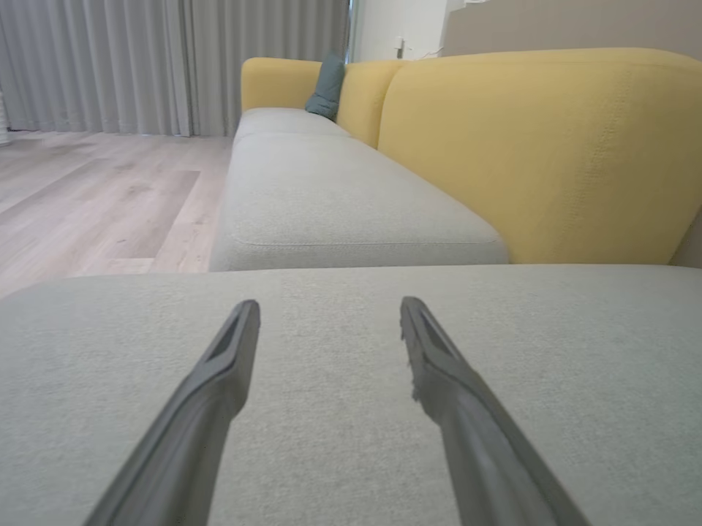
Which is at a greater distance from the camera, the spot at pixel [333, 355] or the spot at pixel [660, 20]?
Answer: the spot at pixel [660, 20]
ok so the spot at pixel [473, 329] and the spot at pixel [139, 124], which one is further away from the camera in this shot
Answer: the spot at pixel [139, 124]
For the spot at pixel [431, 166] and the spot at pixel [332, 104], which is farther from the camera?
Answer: the spot at pixel [332, 104]
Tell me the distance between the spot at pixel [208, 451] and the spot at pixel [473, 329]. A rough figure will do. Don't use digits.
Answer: thirty-one centimetres
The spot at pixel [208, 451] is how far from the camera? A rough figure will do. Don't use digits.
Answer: six centimetres
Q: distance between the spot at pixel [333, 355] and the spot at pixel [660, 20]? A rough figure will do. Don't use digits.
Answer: one hundred three centimetres
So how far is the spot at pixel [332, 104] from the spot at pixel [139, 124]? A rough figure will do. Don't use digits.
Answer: two hundred ten centimetres
